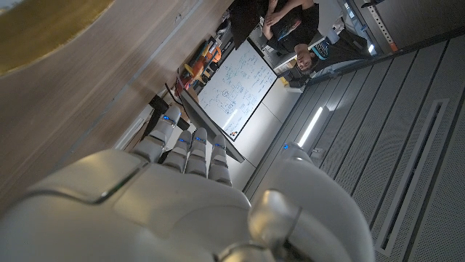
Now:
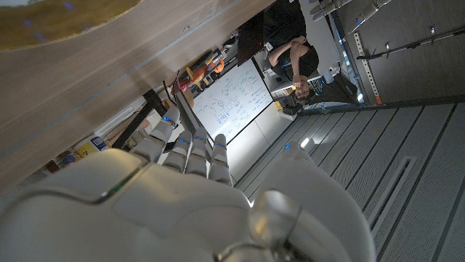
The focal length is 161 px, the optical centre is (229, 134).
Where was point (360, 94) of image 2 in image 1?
[371, 46]
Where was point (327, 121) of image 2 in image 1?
[339, 85]
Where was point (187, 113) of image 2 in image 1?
[196, 111]
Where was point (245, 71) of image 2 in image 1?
[243, 54]
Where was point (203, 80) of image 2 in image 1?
[203, 73]
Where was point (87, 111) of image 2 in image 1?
[99, 132]
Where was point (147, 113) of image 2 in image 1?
[157, 120]
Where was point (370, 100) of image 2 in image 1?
[384, 50]
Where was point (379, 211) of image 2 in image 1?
[414, 165]
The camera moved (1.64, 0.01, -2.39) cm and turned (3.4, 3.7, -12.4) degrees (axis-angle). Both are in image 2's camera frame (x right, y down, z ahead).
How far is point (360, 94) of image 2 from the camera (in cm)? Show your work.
In image 1: (371, 46)
Lens distortion: small, but non-square pixels can throw off triangulation
Depth ≈ 221.6 cm
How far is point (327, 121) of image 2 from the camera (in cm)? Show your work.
In image 1: (339, 85)
Lens distortion: small
With the camera's turn undone = (339, 85) rotated by (-3.4, -3.7, 12.4) degrees = (330, 119)
Parallax in x = 330 − 327 = 3 px, too small to triangulate
Depth ≈ 253.6 cm
